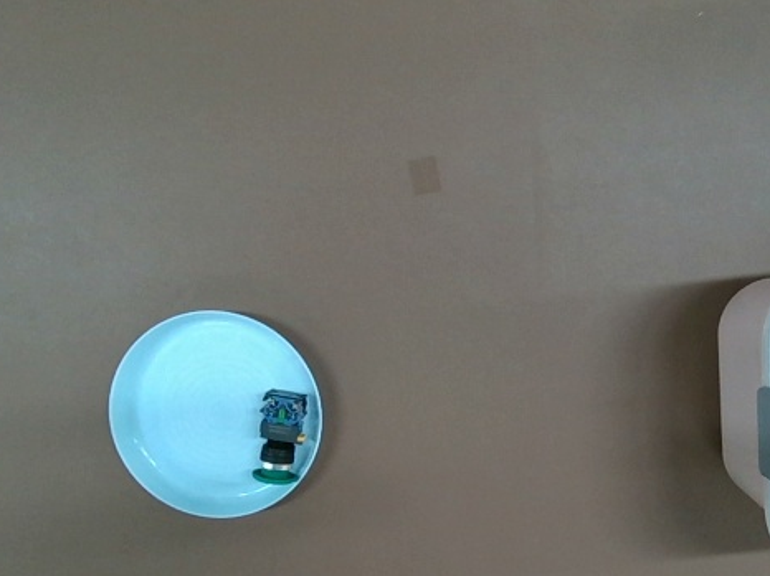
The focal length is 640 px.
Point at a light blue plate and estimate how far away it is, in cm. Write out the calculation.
Position in the image: (192, 380)
Endpoints: (109, 414), (321, 414)
Size in pixels = 321 - 109 = 212 px
Real size ≈ 18.4 cm
Distance from the camera = focal length * real size / size in pixels = 640 * 18.4 / 212 = 55.5 cm
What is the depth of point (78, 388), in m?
0.571
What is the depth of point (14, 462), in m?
0.581
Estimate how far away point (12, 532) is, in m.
0.592
